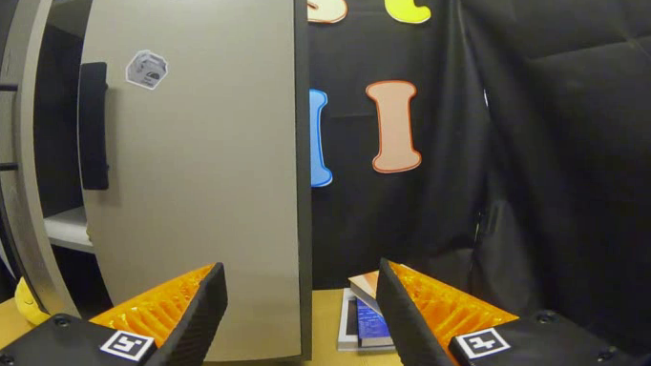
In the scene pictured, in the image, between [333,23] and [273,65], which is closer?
[273,65]

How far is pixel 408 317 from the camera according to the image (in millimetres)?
105

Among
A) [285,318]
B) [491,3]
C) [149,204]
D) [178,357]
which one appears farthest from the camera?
[491,3]

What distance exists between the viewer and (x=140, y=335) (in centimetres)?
7.7

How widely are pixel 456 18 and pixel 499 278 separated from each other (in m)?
1.050

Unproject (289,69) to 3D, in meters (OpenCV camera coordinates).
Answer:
(-0.037, -0.137, 0.302)

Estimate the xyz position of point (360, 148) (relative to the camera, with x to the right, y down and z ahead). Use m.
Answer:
(0.104, -0.115, 0.895)

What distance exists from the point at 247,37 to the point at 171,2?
0.333ft

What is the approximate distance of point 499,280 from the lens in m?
0.865

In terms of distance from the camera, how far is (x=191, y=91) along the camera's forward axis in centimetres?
27.1

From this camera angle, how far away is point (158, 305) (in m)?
0.100

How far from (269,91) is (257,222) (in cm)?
15.8

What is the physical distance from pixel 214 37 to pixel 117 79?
4.51 inches

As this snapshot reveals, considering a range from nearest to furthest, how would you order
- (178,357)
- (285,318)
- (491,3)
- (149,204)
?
(178,357) → (149,204) → (285,318) → (491,3)

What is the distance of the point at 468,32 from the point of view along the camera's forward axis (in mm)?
874

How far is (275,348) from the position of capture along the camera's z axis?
0.364 m

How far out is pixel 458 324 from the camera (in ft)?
0.302

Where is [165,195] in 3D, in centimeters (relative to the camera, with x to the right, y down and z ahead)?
(-16.0, 1.9, 27.8)

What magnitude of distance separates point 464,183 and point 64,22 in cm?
117.4

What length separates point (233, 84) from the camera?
0.936 feet

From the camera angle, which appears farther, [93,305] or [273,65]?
[93,305]

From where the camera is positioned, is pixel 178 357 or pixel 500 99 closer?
pixel 178 357

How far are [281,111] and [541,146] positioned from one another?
70.8 centimetres
